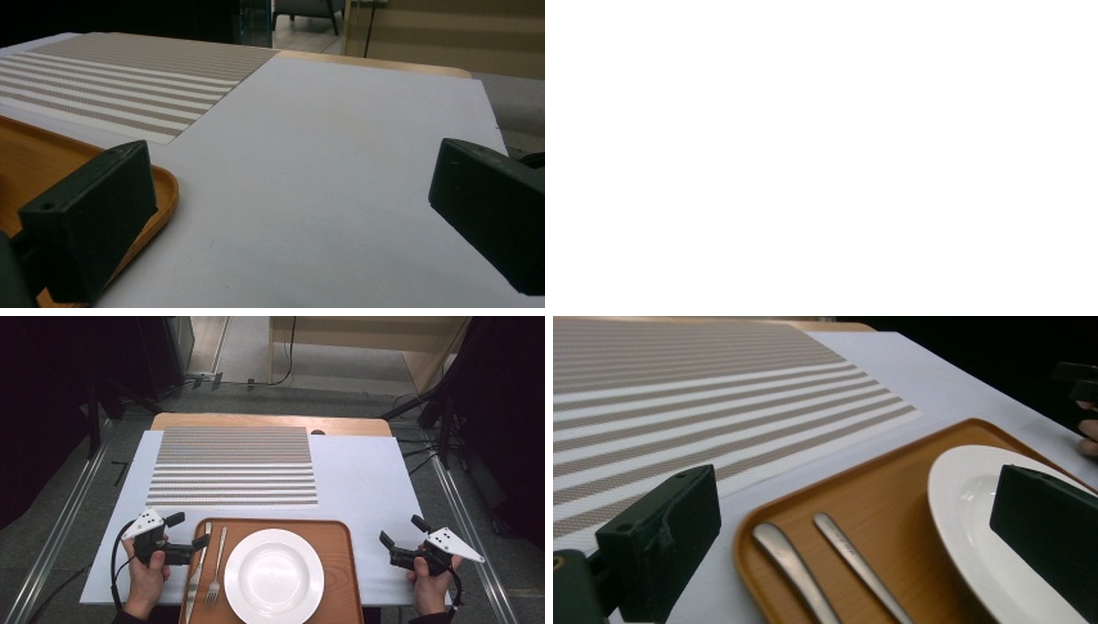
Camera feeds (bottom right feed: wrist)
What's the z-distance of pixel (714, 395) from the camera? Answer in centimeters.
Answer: Depth: 27.5 cm.
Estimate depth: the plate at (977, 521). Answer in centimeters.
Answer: 23.5 cm.
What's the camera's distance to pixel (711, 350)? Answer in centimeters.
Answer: Estimated at 34.0 cm.
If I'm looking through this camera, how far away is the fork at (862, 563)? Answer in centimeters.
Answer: That's 17.9 cm.
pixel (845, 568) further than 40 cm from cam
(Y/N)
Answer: N
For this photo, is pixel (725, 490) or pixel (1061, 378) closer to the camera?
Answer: pixel (725, 490)
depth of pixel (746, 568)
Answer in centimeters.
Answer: Approximately 15.6 cm.
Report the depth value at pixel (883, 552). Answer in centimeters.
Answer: It's roughly 19.2 cm from the lens.
